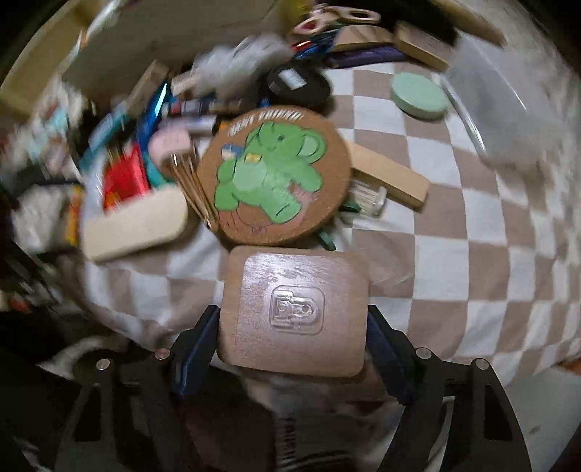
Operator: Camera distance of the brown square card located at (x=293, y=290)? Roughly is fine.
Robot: 10 cm
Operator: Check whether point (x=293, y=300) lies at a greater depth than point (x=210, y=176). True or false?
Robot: false
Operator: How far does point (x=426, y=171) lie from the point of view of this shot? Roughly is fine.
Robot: 13 cm
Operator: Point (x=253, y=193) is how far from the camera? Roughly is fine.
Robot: 12 cm
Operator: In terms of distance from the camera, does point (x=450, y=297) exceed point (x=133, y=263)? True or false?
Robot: false
